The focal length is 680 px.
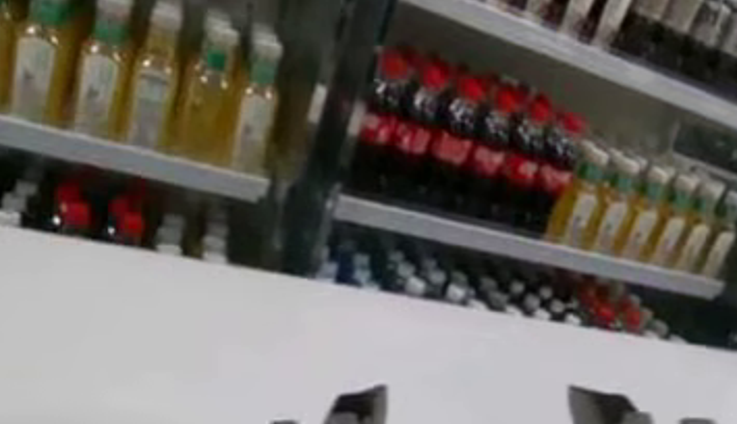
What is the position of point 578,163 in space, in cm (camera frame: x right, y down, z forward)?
(39.7, -9.2, 125.4)

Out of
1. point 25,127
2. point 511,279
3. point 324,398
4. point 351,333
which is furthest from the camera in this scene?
point 511,279

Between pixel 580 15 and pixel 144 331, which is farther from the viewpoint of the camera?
pixel 580 15

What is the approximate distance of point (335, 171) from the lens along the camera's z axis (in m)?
1.01

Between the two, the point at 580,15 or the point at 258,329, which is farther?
the point at 580,15

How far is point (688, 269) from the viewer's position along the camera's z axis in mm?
1361

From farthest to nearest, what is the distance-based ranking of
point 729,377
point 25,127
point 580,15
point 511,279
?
point 511,279, point 580,15, point 25,127, point 729,377

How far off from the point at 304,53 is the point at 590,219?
0.62 metres

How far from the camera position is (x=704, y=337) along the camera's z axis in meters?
1.41

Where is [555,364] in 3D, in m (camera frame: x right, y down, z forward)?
(0.168, 0.137, 0.592)

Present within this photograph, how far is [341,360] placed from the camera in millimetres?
491

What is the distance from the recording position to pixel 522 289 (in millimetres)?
1407

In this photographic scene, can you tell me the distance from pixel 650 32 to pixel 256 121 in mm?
730

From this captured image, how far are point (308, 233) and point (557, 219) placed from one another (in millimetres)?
507

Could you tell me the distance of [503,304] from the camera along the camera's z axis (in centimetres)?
131.2

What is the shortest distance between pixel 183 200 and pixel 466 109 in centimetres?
52.9

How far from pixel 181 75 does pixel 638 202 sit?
85.6 cm

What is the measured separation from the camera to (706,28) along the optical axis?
1.23 meters

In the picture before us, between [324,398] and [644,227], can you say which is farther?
[644,227]

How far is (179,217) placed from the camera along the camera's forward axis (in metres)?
1.22

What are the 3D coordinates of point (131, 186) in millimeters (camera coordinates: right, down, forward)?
(-392, -42, 1195)

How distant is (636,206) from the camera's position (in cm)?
128.7

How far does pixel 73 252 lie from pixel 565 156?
0.92 meters
